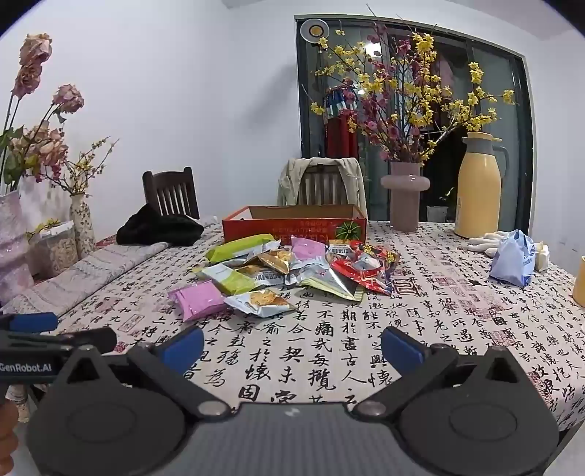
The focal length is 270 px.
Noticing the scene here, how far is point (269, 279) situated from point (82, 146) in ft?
2.70

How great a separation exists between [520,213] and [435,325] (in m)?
2.71

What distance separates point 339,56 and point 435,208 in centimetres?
339.7

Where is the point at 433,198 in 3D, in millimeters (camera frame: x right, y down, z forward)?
(2022, -953, 3498)

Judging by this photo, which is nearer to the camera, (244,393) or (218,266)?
(244,393)

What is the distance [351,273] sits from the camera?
15.99 inches

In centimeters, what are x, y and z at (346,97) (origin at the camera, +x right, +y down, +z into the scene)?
(32.1, -100.9, 140.9)

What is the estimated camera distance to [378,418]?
0.176ft

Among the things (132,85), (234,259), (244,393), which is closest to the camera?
(244,393)

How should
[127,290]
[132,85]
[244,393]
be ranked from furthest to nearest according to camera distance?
[132,85] > [127,290] > [244,393]

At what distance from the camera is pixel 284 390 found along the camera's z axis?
22.4cm

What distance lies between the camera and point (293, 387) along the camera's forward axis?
0.744 feet

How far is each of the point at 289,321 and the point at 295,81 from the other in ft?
7.14

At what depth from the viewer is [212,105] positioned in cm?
164.3

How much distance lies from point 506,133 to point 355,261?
2.66 meters

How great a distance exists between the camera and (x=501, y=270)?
38.5 cm

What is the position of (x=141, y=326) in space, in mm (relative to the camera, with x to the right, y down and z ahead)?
(-206, 83, 320)

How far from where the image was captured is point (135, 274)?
19.58 inches

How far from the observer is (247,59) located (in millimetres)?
1741

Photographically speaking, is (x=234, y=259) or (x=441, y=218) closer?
(x=234, y=259)

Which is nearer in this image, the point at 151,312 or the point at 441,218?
the point at 151,312

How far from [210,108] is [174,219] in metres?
1.32

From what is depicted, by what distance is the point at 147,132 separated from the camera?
3.322 ft
